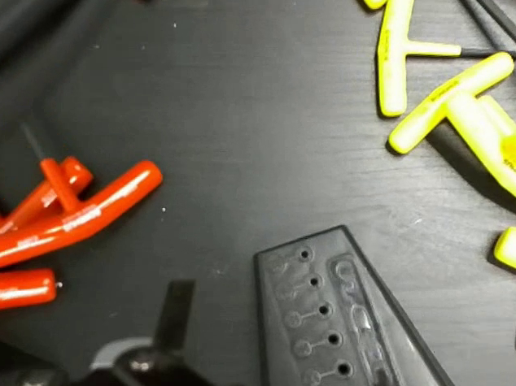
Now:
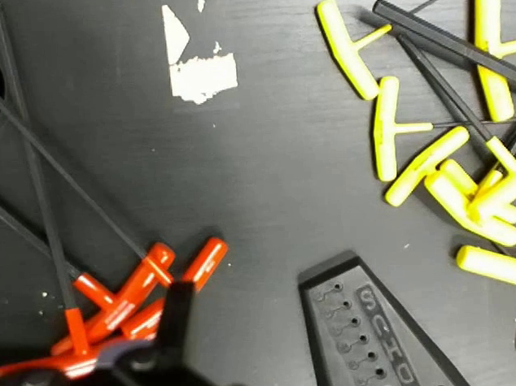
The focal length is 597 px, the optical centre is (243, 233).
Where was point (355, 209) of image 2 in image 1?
[346, 157]
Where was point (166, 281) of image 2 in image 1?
[64, 197]
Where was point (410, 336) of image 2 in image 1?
[408, 347]
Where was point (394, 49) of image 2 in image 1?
out of view
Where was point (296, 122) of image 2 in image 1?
[278, 31]
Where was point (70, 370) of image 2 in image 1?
out of view
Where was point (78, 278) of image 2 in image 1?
out of view
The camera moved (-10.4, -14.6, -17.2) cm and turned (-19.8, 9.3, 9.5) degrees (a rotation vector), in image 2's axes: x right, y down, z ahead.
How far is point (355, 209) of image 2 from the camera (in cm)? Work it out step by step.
Same point in image 1: (346, 157)
Lens distortion: small
With the camera's turn undone = (346, 157) rotated by (19.8, -9.3, -9.5) degrees = (220, -79)
Parallax in y = -79 - 209 = -288 px
Pixels from centre = -79 - 233 = -312 px
Depth = (focal length * move down - pixels from centre * move ahead) / parallax = (597 * (-14.6) - (-312) * (-17.2)) / (-288) = (-8716.2 - 5366.4) / (-288) = -14082.6 / (-288) = 48.9 cm
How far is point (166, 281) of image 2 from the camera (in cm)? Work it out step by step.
Same point in image 1: (64, 197)
Lens distortion: small
With the camera's turn undone = (64, 197) rotated by (19.8, -9.3, -9.5) degrees = (-91, 12)
Parallax in y = 12 - 281 = -269 px
Pixels from centre = 12 - 233 = -221 px
Depth = (focal length * move down - pixels from centre * move ahead) / parallax = (597 * (-14.6) - (-221) * (-17.2)) / (-269) = (-8716.2 - 3801.2) / (-269) = -12517.4 / (-269) = 46.5 cm
